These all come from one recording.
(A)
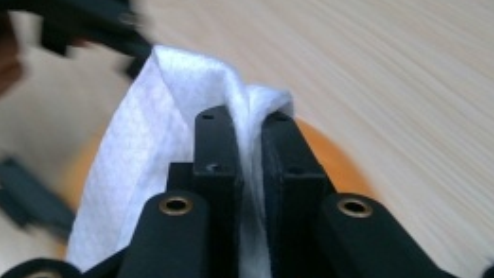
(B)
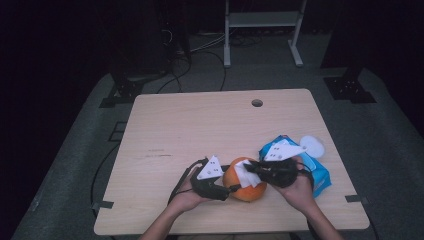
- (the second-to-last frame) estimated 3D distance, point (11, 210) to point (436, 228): 222 mm
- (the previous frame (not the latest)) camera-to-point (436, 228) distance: 250 mm
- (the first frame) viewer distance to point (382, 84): 320 mm
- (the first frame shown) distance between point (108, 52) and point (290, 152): 280 mm
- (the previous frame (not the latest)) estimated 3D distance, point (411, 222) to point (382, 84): 113 mm
